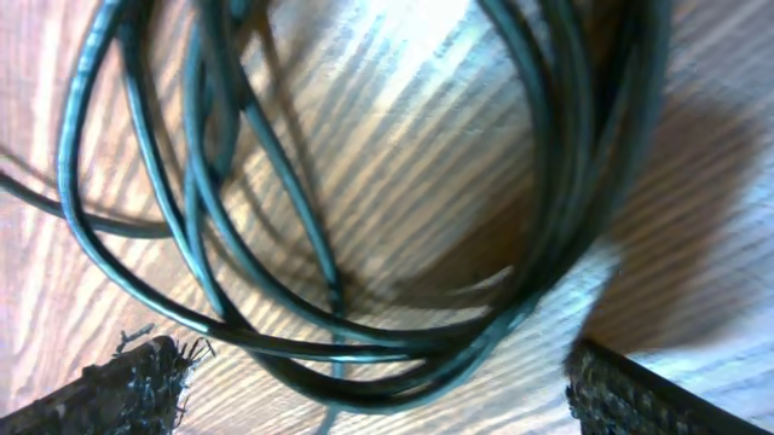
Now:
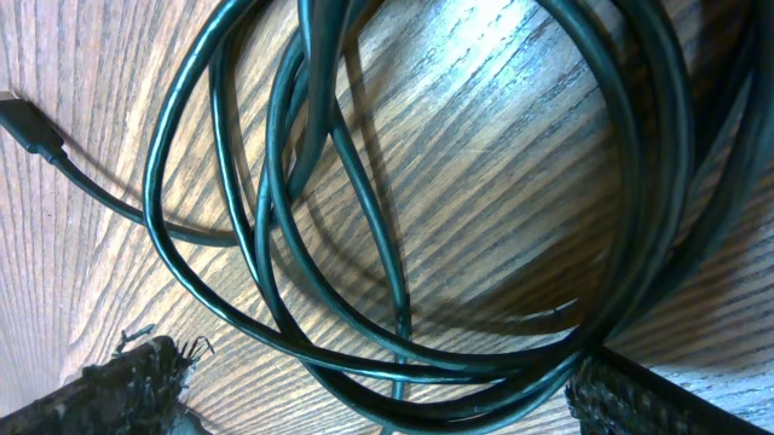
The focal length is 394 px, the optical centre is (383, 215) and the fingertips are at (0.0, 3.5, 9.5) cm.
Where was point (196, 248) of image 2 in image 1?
[126, 241]
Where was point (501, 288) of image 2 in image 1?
[421, 254]
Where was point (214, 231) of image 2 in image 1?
[142, 220]
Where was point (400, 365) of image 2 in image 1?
[341, 346]
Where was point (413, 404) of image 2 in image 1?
[357, 382]
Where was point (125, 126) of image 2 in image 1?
[32, 114]
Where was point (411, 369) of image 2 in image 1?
[352, 349]
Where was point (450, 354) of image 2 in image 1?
[387, 331]
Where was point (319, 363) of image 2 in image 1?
[263, 350]
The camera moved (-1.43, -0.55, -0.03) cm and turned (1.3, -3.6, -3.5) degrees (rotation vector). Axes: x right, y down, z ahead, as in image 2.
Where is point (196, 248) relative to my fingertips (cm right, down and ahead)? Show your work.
Same point in image 1: (126, 241)
Lens distortion: small
Without the rotation = (126, 241) rotated by (-1.3, 3.6, 3.5) degrees = (158, 234)
Disparity in x = 158 − 196 = -38 px
Pixels from centre = 158 − 383 = -225 px
Depth = (focal length × move right − pixels from centre × move ahead) ÷ disparity = (394 × (-1.43) − (-225) × (-0.03)) ÷ (-38) = (-563.42 − 6.75) ÷ (-38) = -570.17 ÷ (-38) = 15.0 cm
Right of the camera = (x − centre x) × depth ÷ focal length = (196 − 383) × 15.0 ÷ 394 = -7.1 cm
Down from the camera = (y − centre y) × depth ÷ focal length = (248 − 215) × 15.0 ÷ 394 = 1.3 cm
Offset = (right, down, depth) − fingertips = (-7.1, 1.3, 15.0) − (0.0, 3.5, 9.5) = (-7.1, -2.2, 5.5) cm
Between the fingers? no
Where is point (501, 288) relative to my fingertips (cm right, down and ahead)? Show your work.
Same point in image 1: (421, 254)
Lens distortion: small
Without the rotation = (421, 254) rotated by (-1.3, 3.6, 3.5) degrees = (444, 266)
Disparity in x = 444 − 501 = -57 px
Pixels from centre = 444 − 383 = 61 px
Depth = (focal length × move right − pixels from centre × move ahead) ÷ disparity = (394 × (-1.43) − 61 × (-0.03)) ÷ (-57) = (-563.42 − (-1.83)) ÷ (-57) = -561.59 ÷ (-57) = 9.9 cm
Right of the camera = (x − centre x) × depth ÷ focal length = (501 − 383) × 9.9 ÷ 394 = 3.0 cm
Down from the camera = (y − centre y) × depth ÷ focal length = (288 − 215) × 9.9 ÷ 394 = 1.8 cm
Offset = (right, down, depth) − fingertips = (3.0, 1.8, 9.9) − (0.0, 3.5, 9.5) = (3.0, -1.7, 0.4) cm
Between the fingers? maybe
